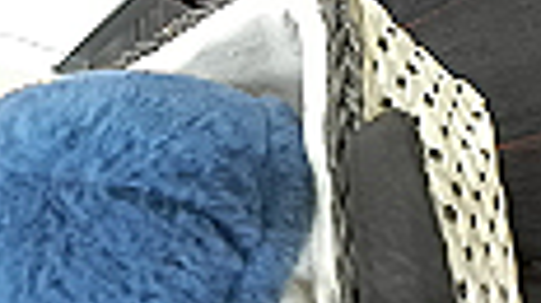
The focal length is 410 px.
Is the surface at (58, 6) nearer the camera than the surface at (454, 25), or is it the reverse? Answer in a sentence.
Of the surface at (454, 25) and the surface at (58, 6), the one nearer the lens is the surface at (454, 25).
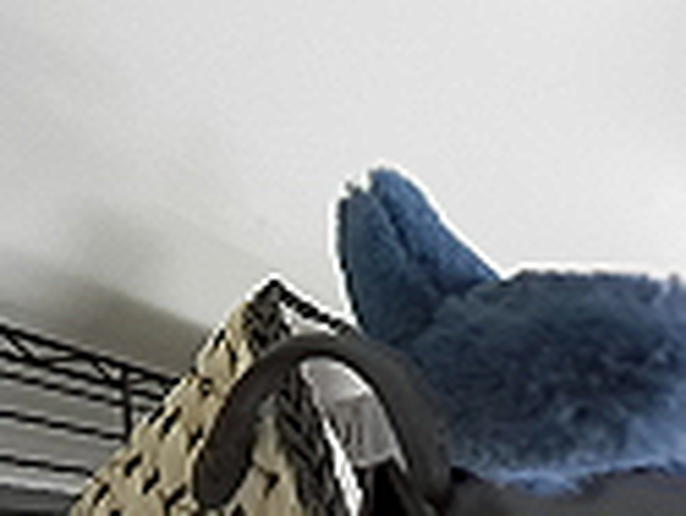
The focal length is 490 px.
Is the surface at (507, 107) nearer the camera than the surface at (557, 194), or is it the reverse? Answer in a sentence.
Of the surface at (557, 194) and the surface at (507, 107), the one nearer the lens is the surface at (507, 107).
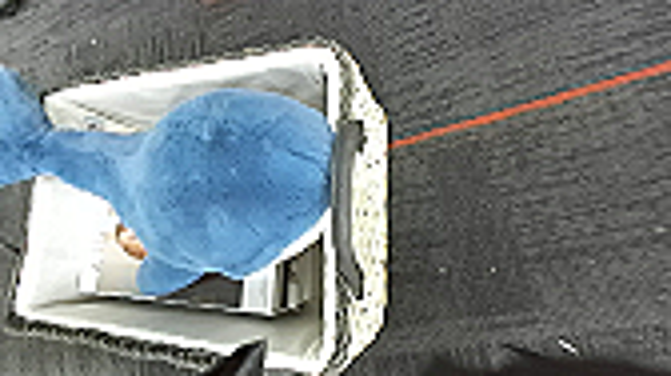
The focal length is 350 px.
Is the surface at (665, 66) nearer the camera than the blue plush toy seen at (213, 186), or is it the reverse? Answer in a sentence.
Of the blue plush toy seen at (213, 186) and the surface at (665, 66), the one nearer the lens is the blue plush toy seen at (213, 186).
